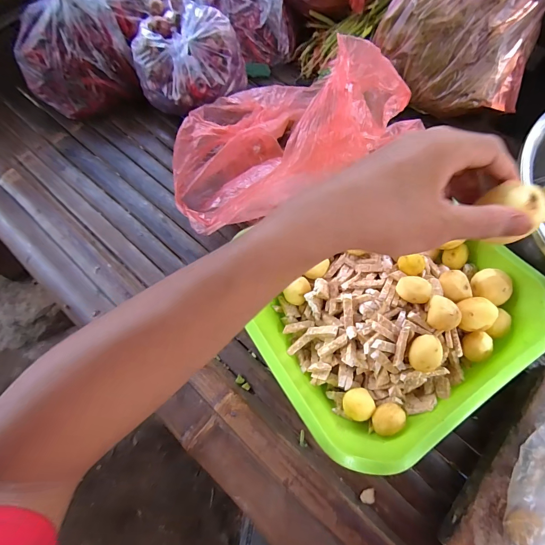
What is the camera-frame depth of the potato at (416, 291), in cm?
32.3
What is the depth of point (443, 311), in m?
0.299
